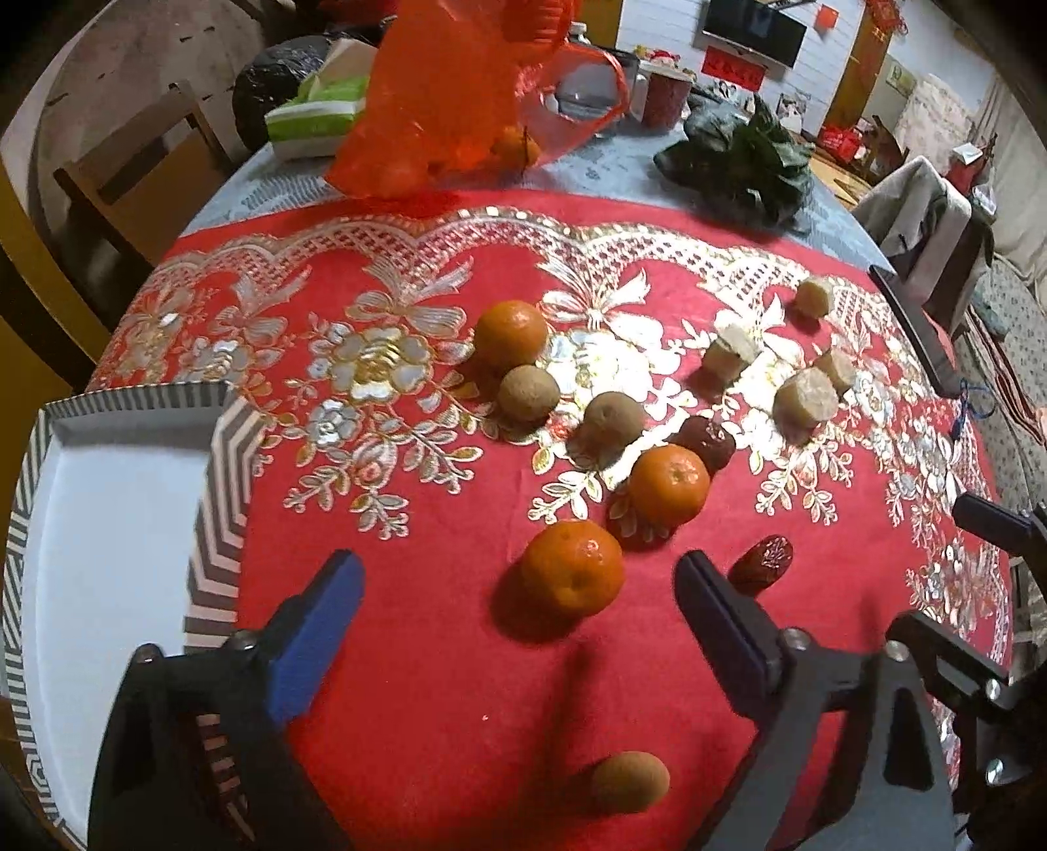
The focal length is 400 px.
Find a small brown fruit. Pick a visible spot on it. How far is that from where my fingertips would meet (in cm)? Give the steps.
Where the fingertips would meet: pixel (518, 546), depth: about 13.1 cm
Small brown fruit: pixel (529, 394), depth: about 16.0 cm
Ahead = object depth - fingertip depth = 16.0 - 13.1 = 2.9 cm
Right of the fingertips: about 0.4 cm
Down from the fingertips: about -5.3 cm
Straight-line distance = sqrt(ahead^2 + right^2 + down^2) = sqrt(2.9^2 + 0.4^2 + (-5.3)^2) = 6.1 cm
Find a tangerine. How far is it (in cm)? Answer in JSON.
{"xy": [572, 565], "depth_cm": 12.2}
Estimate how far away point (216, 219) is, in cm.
26.2
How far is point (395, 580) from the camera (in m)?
0.143
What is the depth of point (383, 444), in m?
0.168
